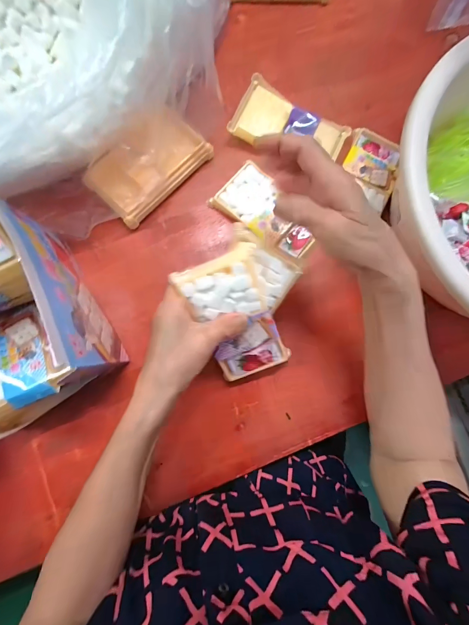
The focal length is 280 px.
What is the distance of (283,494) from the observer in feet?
1.09

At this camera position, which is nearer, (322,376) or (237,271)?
(237,271)

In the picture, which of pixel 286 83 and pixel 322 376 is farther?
pixel 286 83

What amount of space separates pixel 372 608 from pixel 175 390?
0.637ft

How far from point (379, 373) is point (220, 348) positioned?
15.1 cm

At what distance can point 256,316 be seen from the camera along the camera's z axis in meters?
0.27

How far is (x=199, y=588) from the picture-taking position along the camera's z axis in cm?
20.0

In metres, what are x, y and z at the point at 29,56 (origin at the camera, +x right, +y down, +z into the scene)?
(-0.194, -0.243, 0.270)

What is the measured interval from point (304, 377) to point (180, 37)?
37.7cm

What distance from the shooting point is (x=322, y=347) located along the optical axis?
0.33 m

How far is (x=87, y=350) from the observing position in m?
0.23

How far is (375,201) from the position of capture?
0.35 meters

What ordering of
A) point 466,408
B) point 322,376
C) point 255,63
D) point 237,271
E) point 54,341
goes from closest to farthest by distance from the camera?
point 54,341 → point 237,271 → point 322,376 → point 255,63 → point 466,408

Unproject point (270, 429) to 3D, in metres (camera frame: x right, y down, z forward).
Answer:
(0.041, 0.134, 0.328)

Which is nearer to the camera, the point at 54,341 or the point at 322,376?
the point at 54,341

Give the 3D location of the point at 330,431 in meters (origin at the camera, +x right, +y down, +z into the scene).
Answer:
(0.110, 0.137, 0.327)

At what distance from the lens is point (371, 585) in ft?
0.66

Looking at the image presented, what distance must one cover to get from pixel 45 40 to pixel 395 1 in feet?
1.66

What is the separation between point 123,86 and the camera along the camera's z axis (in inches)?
9.99

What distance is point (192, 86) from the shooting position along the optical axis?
312 mm

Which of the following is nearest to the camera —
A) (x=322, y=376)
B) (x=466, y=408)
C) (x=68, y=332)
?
(x=68, y=332)

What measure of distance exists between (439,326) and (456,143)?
22.1cm

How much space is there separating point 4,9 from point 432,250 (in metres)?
0.44
